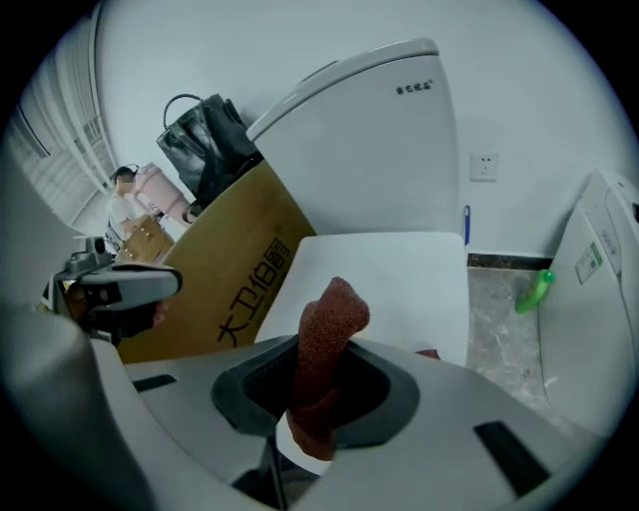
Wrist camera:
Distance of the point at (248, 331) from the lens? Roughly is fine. Roughly 38 centimetres from the viewpoint.
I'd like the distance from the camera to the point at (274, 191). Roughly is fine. 44 centimetres or so.
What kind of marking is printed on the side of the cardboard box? Large black Chinese characters
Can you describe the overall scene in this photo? A wide fisheye view shows a gripper holding a reddish-brown fuzzy item in front of a white chair-like or toilet-like object against a pale wall. To the left are a large cardboard box, a black handbag and a person in the background near window blinds. On the right, a bright green object sits on the grey floor beside a white appliance-like unit.
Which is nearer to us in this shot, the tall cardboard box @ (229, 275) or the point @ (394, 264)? The point @ (394, 264), by the look of it.
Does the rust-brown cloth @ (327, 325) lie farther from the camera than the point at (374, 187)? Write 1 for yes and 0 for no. 0
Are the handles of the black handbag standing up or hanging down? The handbag's handle is standing up.
